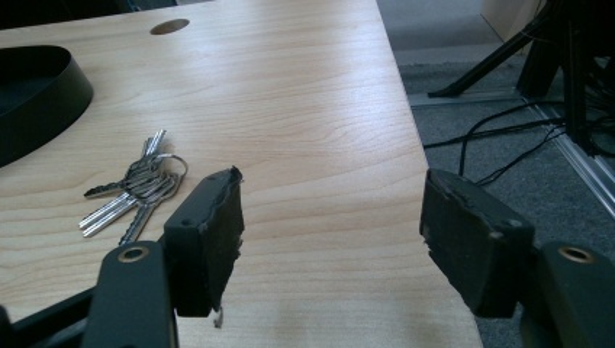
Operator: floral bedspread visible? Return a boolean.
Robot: false
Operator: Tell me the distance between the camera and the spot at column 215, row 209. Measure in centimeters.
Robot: 7.7 cm
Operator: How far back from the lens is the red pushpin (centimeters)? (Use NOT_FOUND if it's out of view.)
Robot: NOT_FOUND
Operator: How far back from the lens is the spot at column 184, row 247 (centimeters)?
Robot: 6.9 cm
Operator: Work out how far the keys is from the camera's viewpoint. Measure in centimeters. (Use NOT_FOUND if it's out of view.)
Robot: 17.2 cm
